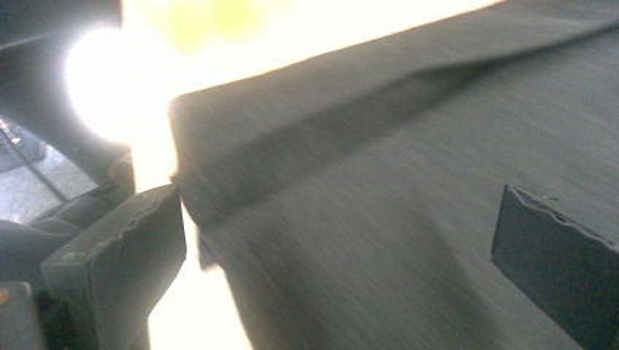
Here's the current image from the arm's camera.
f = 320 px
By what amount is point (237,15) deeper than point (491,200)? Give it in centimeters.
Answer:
8.3
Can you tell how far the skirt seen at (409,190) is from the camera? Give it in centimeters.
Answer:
14.2
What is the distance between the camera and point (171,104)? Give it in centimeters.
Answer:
17.8
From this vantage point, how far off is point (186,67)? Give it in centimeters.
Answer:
20.0
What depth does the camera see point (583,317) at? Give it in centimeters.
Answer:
6.2
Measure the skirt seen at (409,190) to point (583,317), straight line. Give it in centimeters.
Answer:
8.3
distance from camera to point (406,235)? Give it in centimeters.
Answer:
13.3
